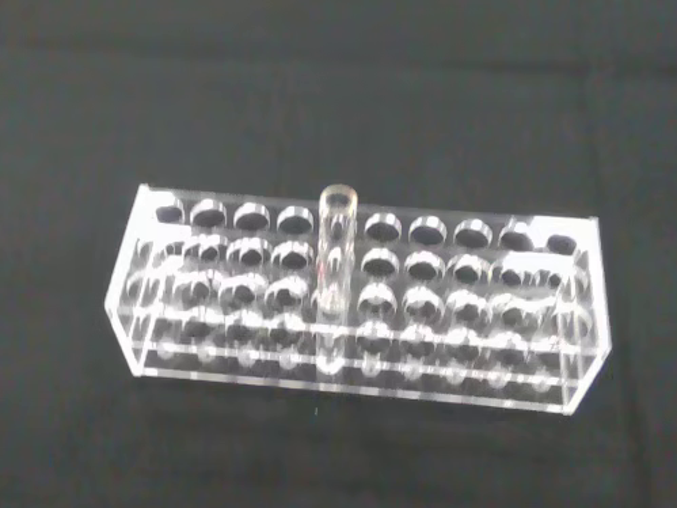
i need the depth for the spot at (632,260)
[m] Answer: 0.526
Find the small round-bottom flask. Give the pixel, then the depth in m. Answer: Not in frame.
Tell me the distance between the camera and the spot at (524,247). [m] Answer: 0.491
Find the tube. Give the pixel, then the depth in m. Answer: (335,249), 0.400 m
